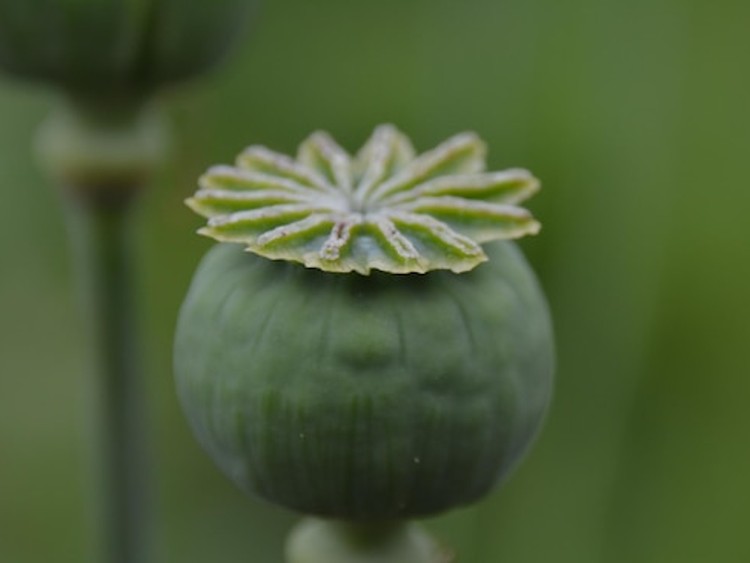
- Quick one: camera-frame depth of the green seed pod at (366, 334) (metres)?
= 0.231
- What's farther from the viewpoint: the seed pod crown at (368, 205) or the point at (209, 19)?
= point at (209, 19)
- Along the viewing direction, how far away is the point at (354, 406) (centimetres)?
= 23.2
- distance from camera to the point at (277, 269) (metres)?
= 0.237
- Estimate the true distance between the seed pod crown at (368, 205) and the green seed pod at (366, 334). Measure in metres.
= 0.016
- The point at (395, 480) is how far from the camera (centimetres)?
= 23.7
